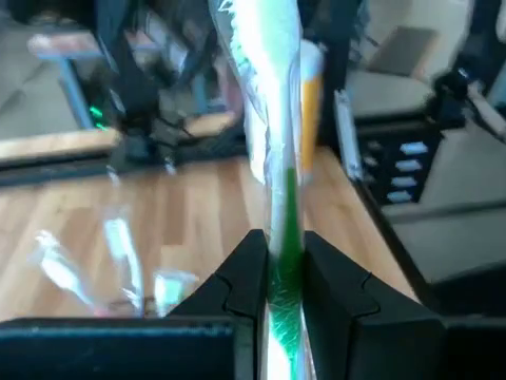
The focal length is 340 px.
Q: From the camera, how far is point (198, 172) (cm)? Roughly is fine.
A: around 63 centimetres
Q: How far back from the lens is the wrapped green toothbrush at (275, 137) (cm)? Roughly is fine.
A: around 10 centimetres
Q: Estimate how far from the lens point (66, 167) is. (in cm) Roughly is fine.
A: around 64 centimetres
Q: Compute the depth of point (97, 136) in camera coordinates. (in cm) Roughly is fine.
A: around 73 centimetres
